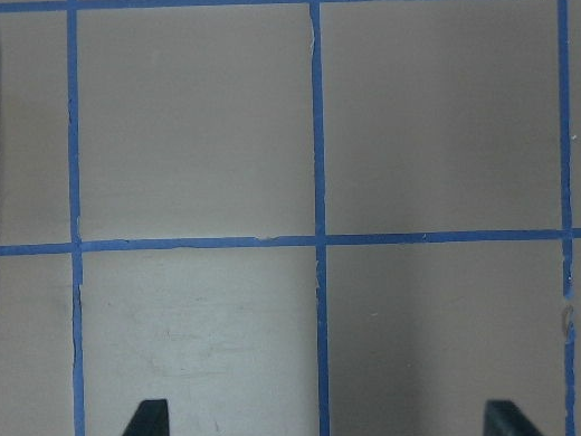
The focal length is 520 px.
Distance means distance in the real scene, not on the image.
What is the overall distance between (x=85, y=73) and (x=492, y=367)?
0.49 metres

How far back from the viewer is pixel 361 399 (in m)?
0.50

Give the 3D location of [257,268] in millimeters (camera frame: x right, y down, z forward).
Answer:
(-32, 50, 504)

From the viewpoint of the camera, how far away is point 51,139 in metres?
0.50

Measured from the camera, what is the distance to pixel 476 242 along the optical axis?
0.51 m

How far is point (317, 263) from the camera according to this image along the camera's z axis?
1.656 feet

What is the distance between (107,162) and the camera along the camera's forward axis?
505 millimetres

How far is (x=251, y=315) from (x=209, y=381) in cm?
7.6

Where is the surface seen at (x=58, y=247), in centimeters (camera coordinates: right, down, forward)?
(-22.6, 2.9, 50.2)

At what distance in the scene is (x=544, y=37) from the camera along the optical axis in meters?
0.51

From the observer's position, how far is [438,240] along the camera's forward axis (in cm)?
50.7

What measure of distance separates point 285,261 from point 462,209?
0.587 feet

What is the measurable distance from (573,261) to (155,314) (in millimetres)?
410

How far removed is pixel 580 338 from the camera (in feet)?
1.66

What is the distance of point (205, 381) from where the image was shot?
1.642ft

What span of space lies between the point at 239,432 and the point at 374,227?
239mm

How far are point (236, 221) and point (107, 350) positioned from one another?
17.7 centimetres

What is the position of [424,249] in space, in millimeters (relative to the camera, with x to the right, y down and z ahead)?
(130, 31, 506)
